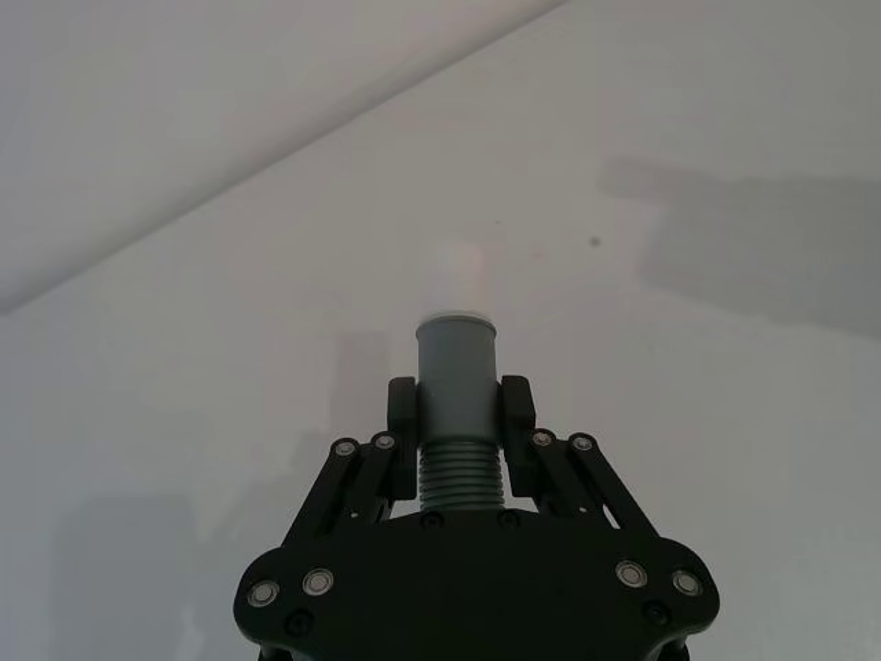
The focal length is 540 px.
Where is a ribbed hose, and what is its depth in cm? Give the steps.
Location: (460, 471)
Edges: (420, 475), (500, 475)
Size in the image = 500 - 420 = 80 px
Actual size ≈ 2.2 cm
Depth = focal length × actual size / size in the image = 540 × 2.2 / 80 = 14.8 cm
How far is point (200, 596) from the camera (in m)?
0.212
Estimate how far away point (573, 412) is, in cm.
23.4
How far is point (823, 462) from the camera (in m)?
0.218
